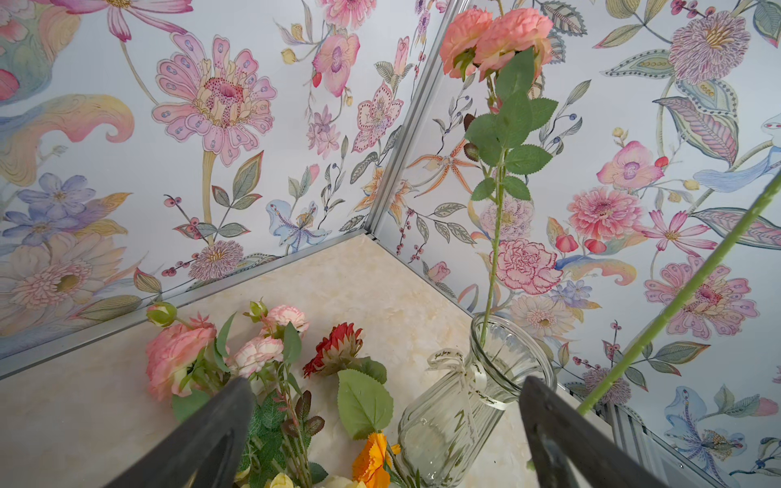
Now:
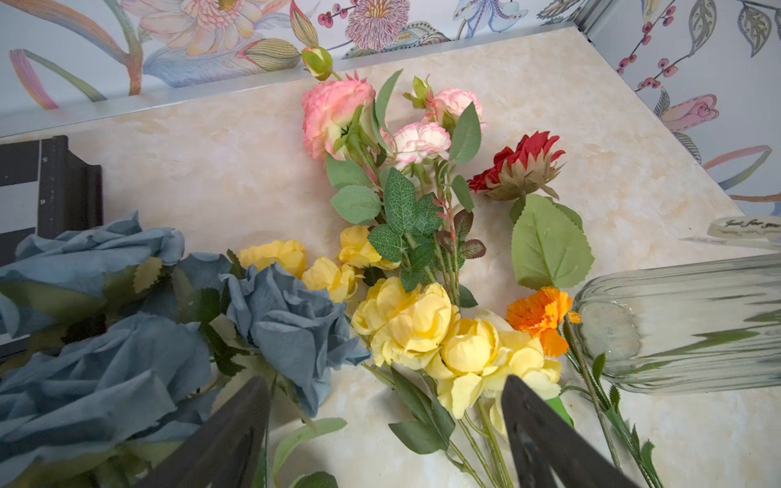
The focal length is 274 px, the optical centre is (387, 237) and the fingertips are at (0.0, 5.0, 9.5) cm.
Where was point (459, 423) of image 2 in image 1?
out of view
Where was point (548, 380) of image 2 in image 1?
out of view
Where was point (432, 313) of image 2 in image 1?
out of view
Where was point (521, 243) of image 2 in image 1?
[346, 406]
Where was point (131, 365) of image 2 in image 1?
out of view
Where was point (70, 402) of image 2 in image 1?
out of view
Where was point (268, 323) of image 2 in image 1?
out of view
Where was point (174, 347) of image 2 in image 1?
out of view
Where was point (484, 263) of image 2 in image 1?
[327, 432]
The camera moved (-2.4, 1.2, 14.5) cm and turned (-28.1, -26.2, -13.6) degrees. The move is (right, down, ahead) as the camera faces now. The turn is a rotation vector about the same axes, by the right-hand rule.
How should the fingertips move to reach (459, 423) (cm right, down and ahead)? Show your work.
Match in image 1: out of view, so can't triangulate
Depth ≈ 21.2 cm
Right of the camera ≈ 5.6 cm
Down from the camera ≈ 13.5 cm
From the fingertips = (right, down, depth) - fingertips = (5.6, 13.5, 21.2) - (0.0, 5.0, 9.5) = (5.6, 8.5, 11.7) cm
Between the fingers? no
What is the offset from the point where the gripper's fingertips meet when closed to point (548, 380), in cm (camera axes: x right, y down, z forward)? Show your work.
Match in image 1: out of view, so can't triangulate
Depth ≈ 18.5 cm
Right of the camera ≈ 10.9 cm
Down from the camera ≈ 9.1 cm
From the fingertips = (right, down, depth) - fingertips = (10.9, 9.1, 18.5) - (0.0, 5.0, 9.5) = (10.9, 4.1, 9.0) cm
Between the fingers? no
